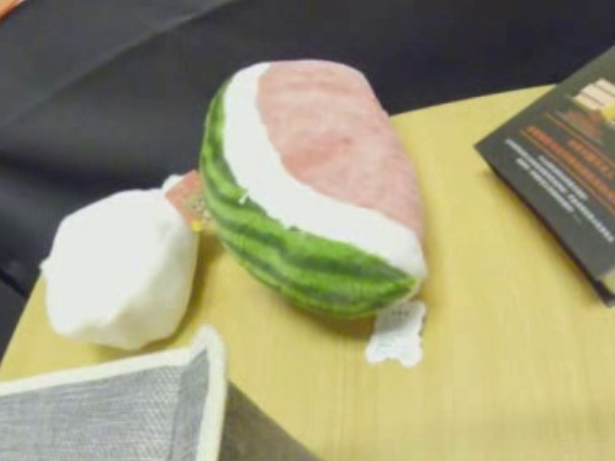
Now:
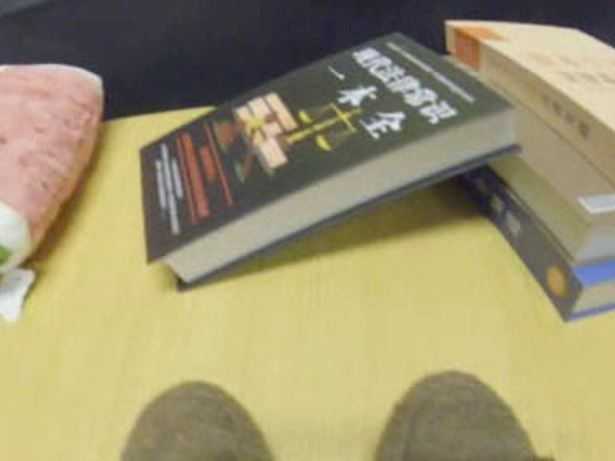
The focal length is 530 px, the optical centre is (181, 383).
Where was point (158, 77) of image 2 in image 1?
[399, 73]
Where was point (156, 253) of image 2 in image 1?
[597, 264]
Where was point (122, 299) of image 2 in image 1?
[545, 323]
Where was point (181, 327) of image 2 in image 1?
out of view
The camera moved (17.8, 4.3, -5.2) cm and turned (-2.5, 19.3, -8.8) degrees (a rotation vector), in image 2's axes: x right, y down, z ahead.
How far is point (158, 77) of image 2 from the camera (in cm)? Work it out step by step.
Match in image 1: (399, 73)
Lens distortion: too large to triangulate
Estimated depth: about 58.1 cm
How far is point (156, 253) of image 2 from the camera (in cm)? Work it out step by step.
Match in image 1: (597, 264)
Lens distortion: too large to triangulate
Estimated depth: about 34.6 cm
